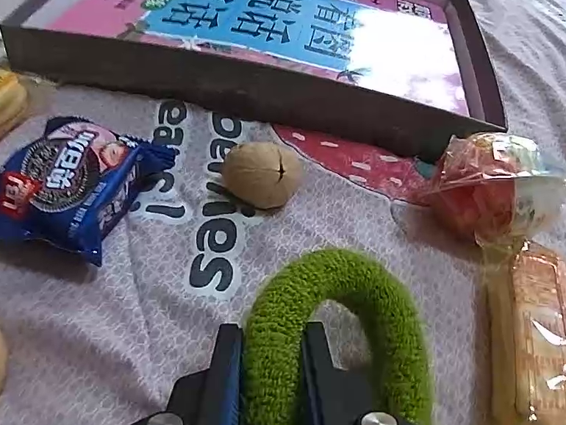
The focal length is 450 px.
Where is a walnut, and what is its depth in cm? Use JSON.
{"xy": [262, 176], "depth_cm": 18.3}
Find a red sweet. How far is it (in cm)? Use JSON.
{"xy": [490, 185], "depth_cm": 17.4}
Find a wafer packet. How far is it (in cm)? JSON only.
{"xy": [542, 347], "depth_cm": 13.4}
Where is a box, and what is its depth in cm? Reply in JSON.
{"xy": [249, 93], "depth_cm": 23.1}
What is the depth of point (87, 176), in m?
0.17
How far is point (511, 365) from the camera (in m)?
0.14
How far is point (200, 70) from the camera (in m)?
0.23
